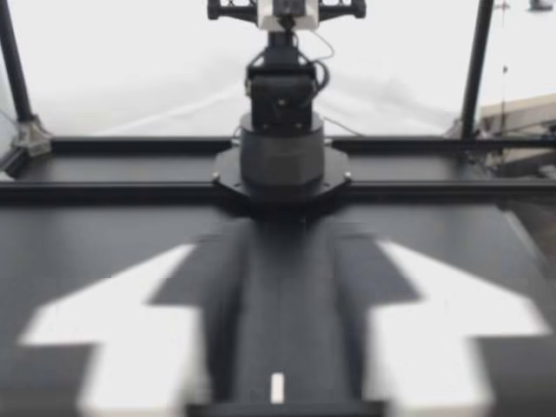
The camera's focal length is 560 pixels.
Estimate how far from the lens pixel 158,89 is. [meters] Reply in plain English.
Pixel 158,89 sits 1.071 m from the camera.
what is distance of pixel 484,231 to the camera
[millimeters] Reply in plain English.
The camera sees pixel 484,231 at a depth of 721 mm.
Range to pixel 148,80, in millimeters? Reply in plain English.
In camera coordinates, pixel 148,80 has a depth of 1061 mm.
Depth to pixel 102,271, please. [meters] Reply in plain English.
Pixel 102,271 appears at a camera distance of 0.641 m.
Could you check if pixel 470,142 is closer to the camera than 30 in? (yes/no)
No
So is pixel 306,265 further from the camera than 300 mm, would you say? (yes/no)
Yes
